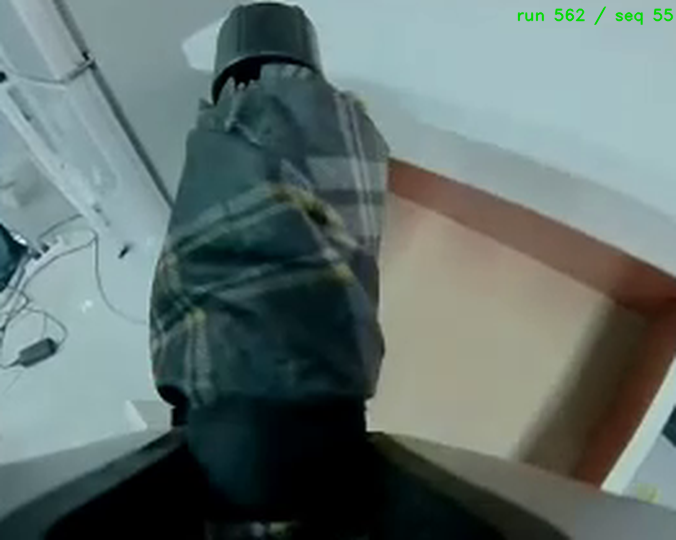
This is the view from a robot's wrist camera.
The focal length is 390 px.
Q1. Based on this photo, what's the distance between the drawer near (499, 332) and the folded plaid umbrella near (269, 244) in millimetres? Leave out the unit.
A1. 290

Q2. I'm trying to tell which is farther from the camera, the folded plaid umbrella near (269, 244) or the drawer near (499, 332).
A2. drawer

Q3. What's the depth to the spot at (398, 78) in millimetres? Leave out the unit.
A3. 155

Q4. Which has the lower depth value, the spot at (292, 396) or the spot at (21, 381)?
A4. spot at (292, 396)

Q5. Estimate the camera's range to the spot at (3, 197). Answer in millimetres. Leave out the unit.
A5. 1494

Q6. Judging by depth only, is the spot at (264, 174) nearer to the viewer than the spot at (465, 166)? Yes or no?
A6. Yes

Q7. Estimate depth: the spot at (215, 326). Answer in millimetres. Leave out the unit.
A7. 93

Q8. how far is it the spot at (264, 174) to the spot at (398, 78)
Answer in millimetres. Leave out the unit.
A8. 93

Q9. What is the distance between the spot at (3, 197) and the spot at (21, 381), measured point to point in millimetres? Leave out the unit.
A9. 1122

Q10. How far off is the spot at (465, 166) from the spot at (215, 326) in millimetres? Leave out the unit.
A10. 118

